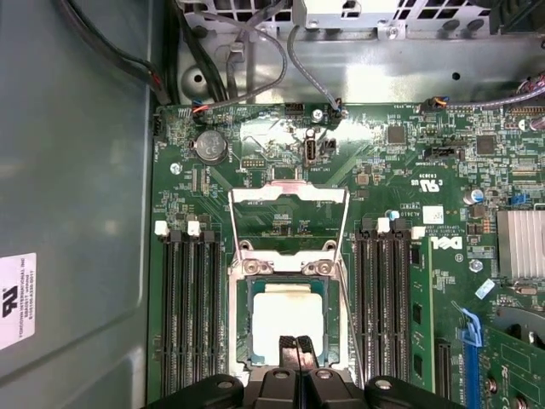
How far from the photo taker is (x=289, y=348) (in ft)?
0.449

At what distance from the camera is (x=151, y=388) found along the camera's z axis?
8.44 inches

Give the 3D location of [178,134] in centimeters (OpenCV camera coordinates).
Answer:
(-6.3, -5.1, 22.7)

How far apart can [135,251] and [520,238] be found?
0.777 ft

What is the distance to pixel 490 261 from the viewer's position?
21.4 centimetres

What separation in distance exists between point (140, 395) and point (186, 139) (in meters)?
0.169

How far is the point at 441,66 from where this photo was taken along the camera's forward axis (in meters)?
0.238

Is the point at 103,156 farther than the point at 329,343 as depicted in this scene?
No

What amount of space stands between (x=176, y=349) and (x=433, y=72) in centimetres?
25.7

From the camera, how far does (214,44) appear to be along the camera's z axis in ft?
0.815

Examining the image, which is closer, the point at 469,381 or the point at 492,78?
the point at 469,381

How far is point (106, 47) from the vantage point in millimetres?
155

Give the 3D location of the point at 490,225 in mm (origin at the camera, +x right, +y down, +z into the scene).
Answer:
(141, 10, 215)

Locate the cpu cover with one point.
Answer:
(289,194)

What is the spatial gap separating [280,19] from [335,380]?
0.228m

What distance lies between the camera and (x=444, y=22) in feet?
0.770

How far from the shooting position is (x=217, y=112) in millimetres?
227

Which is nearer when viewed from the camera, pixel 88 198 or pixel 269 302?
pixel 88 198
